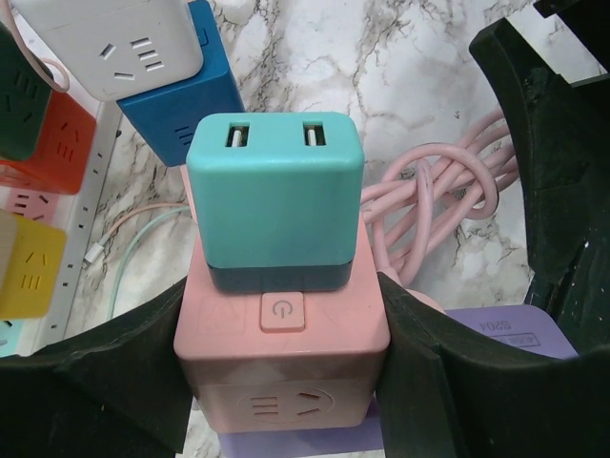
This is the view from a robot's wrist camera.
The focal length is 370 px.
Relative to the camera, the surface at (409, 322) sits at a depth of 9.3 cm.
The estimated depth of the surface at (216, 313) from the camera is 10.3 cm.
The distance from the surface at (512, 114) to the surface at (157, 18) is 16.2 cm.
From the viewpoint of this photo, the surface at (512, 114) is 17.5 cm away.
The range from the camera to the surface at (14, 398) is 4.8 cm.
